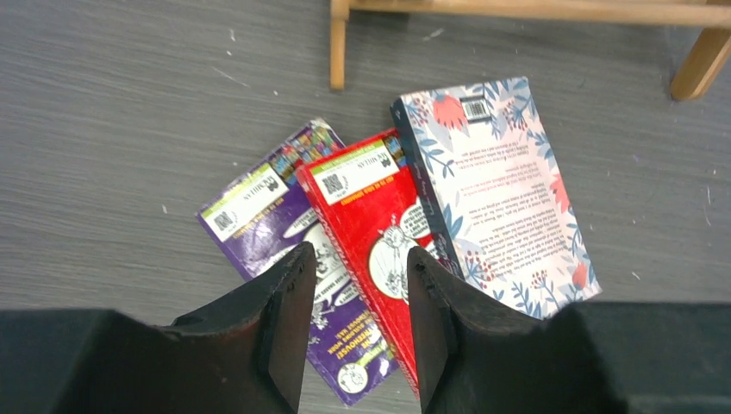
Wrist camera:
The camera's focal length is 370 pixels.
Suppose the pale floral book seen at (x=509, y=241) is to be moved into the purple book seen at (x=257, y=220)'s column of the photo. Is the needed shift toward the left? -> yes
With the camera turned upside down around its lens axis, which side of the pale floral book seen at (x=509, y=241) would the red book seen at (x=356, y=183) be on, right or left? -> right
